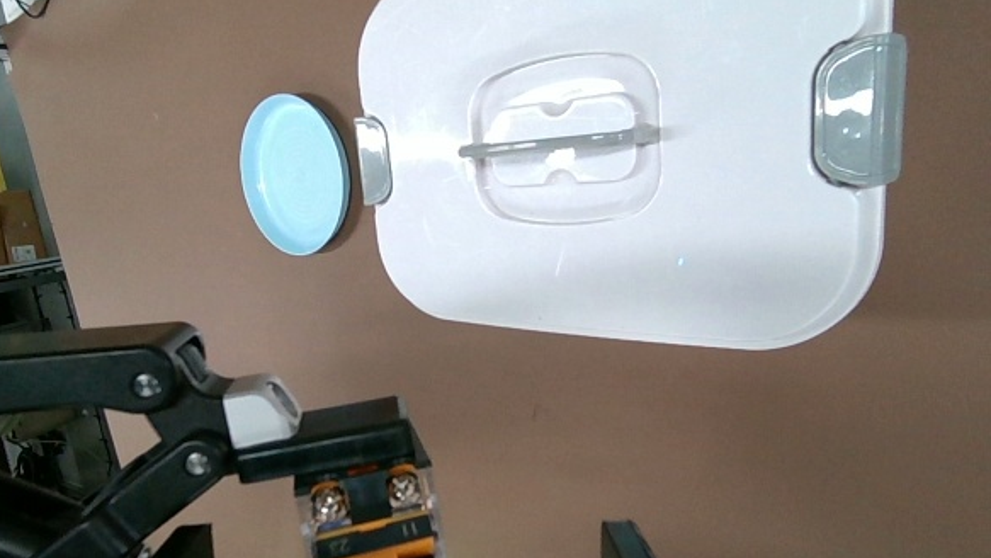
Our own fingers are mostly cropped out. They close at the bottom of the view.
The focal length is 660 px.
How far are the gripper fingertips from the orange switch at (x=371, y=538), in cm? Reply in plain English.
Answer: From the fingertips, the distance to the orange switch at (x=371, y=538) comes to 3.3 cm.
